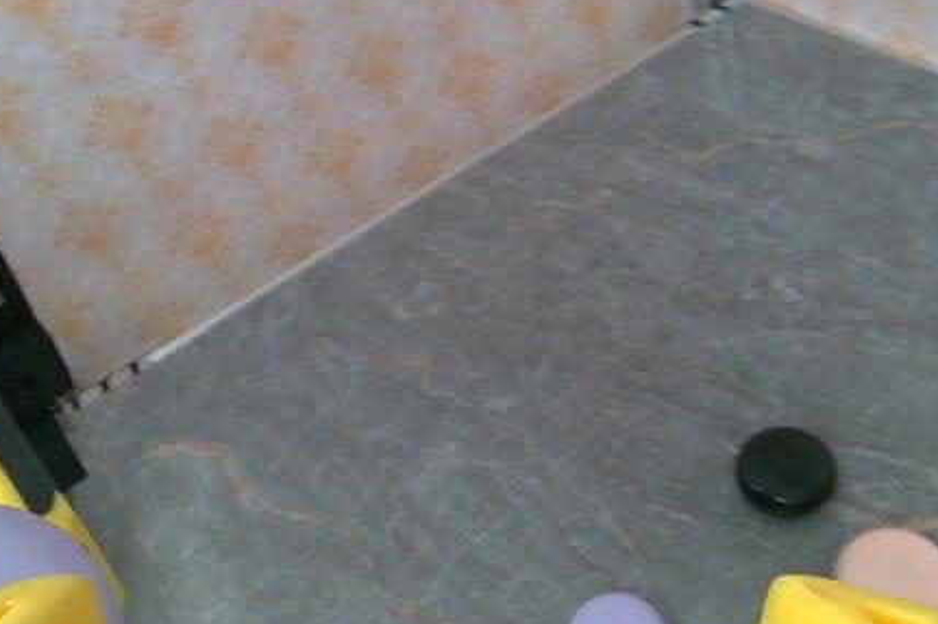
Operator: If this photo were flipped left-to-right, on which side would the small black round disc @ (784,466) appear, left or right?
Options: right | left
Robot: left
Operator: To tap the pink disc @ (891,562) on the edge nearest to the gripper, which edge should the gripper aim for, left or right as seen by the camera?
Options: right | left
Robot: left
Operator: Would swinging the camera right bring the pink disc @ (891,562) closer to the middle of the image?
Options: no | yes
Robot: yes
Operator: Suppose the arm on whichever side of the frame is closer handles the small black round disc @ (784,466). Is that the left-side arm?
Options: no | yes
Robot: no
